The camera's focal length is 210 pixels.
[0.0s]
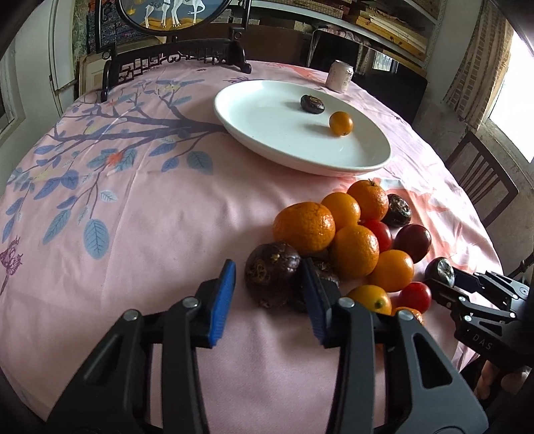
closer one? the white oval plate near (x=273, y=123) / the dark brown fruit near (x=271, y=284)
The dark brown fruit.
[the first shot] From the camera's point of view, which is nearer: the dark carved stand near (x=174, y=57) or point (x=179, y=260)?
Point (x=179, y=260).
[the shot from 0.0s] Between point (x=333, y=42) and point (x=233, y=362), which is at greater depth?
Point (x=333, y=42).
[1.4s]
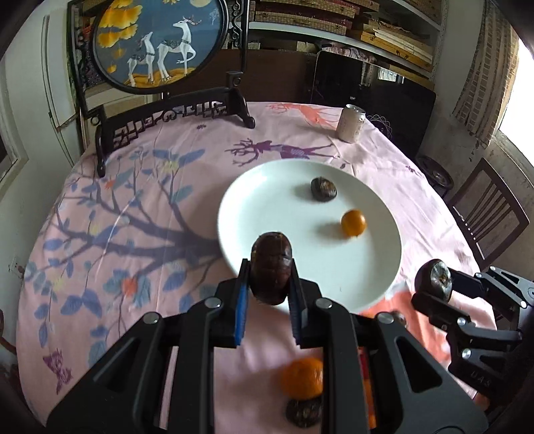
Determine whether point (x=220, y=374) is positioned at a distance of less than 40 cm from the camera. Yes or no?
Yes.
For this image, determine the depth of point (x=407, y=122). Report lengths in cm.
108.7 cm.
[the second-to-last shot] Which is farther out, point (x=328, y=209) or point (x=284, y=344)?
Point (x=328, y=209).
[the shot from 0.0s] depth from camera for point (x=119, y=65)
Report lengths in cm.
30.0 cm.
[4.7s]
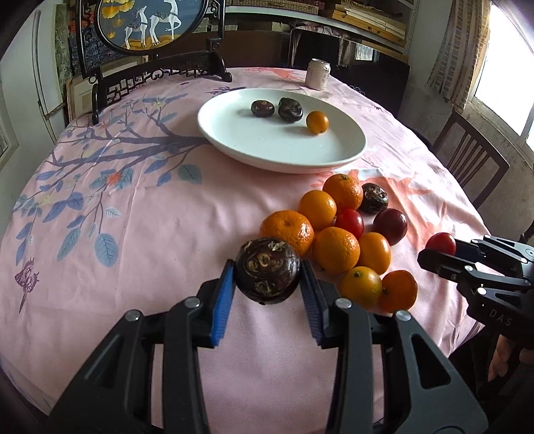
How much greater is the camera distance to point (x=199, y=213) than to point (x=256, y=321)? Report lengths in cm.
5.8 cm.
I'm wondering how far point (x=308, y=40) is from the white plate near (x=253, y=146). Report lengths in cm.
329.6 cm.
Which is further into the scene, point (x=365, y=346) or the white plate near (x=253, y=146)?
The white plate near (x=253, y=146).
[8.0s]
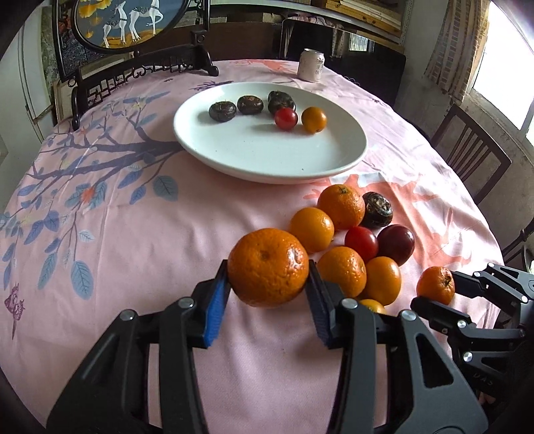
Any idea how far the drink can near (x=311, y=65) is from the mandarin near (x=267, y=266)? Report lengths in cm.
52.8 cm.
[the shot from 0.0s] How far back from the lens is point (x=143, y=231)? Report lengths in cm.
14.3 cm.
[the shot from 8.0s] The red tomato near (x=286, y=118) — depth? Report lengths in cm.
25.0 cm.
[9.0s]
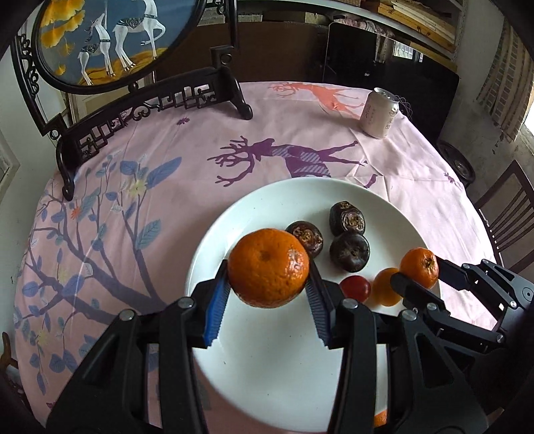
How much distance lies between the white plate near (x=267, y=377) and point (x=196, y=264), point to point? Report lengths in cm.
11.8 cm.
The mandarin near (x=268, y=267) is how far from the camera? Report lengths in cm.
9.6 cm.
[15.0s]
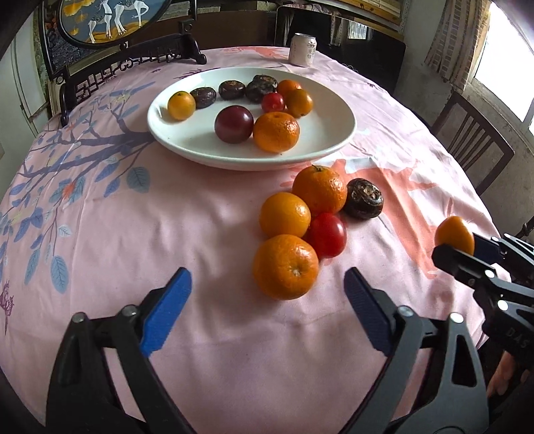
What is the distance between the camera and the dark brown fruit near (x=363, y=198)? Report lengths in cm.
16.1 cm.
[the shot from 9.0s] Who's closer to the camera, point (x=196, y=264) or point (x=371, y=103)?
Point (x=196, y=264).
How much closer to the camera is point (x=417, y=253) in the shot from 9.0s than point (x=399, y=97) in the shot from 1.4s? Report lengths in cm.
84.5 cm.
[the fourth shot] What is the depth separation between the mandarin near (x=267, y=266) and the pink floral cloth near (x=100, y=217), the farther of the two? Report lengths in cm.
6.5 cm.
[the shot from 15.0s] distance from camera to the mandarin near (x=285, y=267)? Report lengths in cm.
10.8 cm.
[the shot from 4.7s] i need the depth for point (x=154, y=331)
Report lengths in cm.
6.2 cm.
